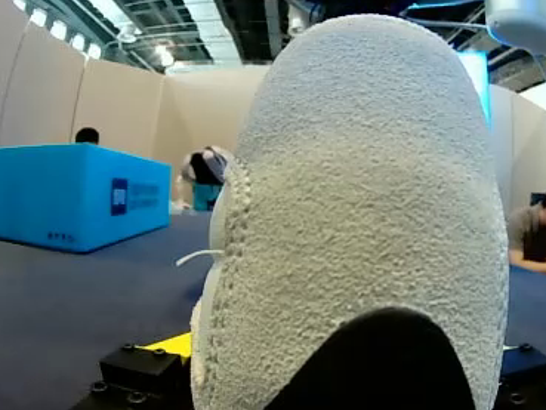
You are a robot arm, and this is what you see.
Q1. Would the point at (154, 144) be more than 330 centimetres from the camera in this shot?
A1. No.

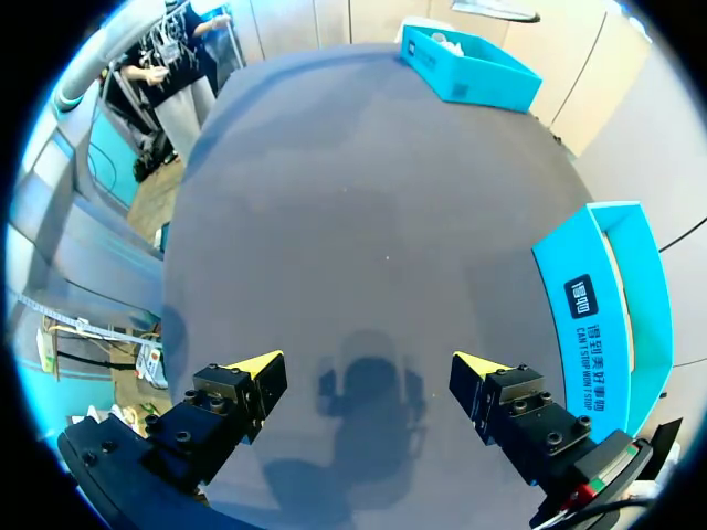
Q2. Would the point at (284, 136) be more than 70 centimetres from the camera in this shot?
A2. No.

